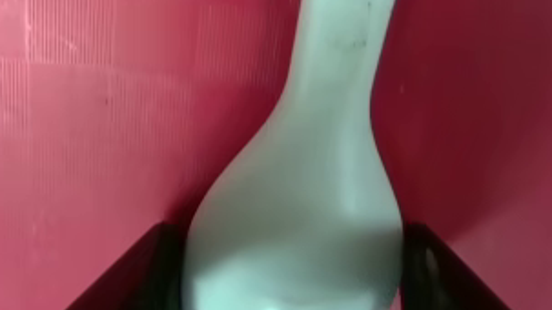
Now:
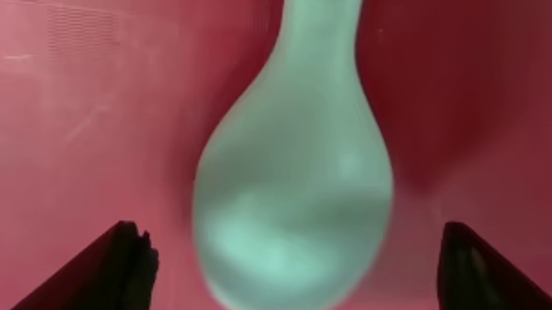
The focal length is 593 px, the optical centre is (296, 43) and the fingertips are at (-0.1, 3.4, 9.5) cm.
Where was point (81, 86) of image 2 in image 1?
[65, 147]
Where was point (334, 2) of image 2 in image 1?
[350, 53]
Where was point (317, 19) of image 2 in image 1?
[330, 71]
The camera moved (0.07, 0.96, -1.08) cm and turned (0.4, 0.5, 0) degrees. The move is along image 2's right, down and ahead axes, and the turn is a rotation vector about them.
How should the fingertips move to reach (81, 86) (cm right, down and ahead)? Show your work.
Match in image 1: (65, 147)
Lens distortion: small
Without the rotation = (65, 147) rotated by (-0.4, -0.5, 0) degrees = (59, 152)
Disparity in y = 152 - 86 = 66 px
Pixels from centre = 152 - 43 = 109 px
Depth = (focal length * move down - pixels from centre * move ahead) / disparity = (593 * 0.96 - 109 * (-1.08)) / 66 = (569.28 - (-117.72)) / 66 = 687 / 66 = 10.4 cm
Right of the camera = (x - centre x) * depth / focal length = (81 - 296) * 10.4 / 593 = -3.8 cm
Down from the camera = (y - centre y) * depth / focal length = (86 - 43) * 10.4 / 593 = 0.8 cm
From the fingertips = (right, down, depth) - fingertips = (-3.8, 0.8, 10.4) - (-0.1, 3.4, 9.5) = (-3.7, -2.6, 0.9) cm
Would closing now pinch that exact spot? no
